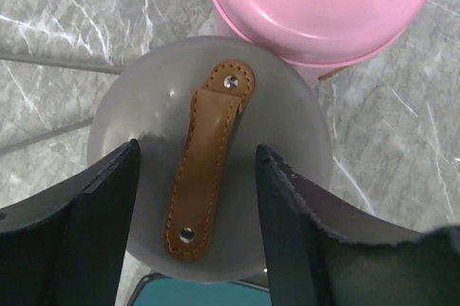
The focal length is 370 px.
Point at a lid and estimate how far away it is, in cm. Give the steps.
Pixel: (148, 105)
Edge pixels: (130, 252), (279, 58)
Apparent span = sqrt((279 - 130)^2 + (252 - 58)^2) = 245 px
Actual span ≈ 10.2 cm
Depth = focal length * actual span / apparent span = 370 * 10.2 / 245 = 15.4 cm
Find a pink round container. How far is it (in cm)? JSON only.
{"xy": [330, 10], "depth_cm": 15.8}
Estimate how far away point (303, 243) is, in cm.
7.4
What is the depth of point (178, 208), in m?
0.148
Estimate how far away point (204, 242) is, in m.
0.147
